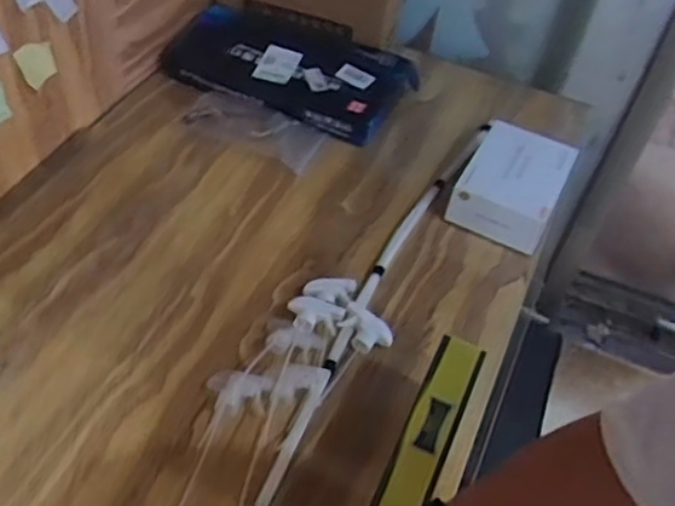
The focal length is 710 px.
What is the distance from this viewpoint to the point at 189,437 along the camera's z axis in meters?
1.00

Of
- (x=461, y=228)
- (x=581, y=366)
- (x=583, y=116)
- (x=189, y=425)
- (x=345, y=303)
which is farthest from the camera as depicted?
(x=581, y=366)

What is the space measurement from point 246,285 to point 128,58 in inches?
23.20

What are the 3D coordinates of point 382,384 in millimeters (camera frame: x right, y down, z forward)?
(69, 199, 1077)

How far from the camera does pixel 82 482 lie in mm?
924

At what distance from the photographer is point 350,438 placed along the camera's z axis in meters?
1.01

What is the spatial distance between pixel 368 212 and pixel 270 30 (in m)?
0.48

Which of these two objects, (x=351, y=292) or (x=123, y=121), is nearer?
(x=351, y=292)

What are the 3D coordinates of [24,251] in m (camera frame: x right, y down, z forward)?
(-0.530, -0.003, 1.202)

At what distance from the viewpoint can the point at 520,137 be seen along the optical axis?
1.34 metres

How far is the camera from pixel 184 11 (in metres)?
1.51

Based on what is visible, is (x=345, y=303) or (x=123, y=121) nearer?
(x=345, y=303)

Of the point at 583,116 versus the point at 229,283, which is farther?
the point at 583,116

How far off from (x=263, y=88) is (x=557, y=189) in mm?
617

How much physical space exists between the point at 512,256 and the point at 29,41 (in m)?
0.90

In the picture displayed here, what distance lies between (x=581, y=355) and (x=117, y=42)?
1.52m

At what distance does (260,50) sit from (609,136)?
82.1 centimetres

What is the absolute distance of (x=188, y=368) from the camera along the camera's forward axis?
1.07 metres

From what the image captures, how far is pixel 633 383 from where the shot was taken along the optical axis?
207.4cm

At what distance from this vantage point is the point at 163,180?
132.9 cm

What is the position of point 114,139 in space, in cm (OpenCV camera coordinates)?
(-42.0, -21.3, 133.4)

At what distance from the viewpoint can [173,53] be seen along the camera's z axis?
1.48 meters

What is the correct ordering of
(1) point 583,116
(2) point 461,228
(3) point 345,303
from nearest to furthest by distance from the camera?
(3) point 345,303 < (2) point 461,228 < (1) point 583,116
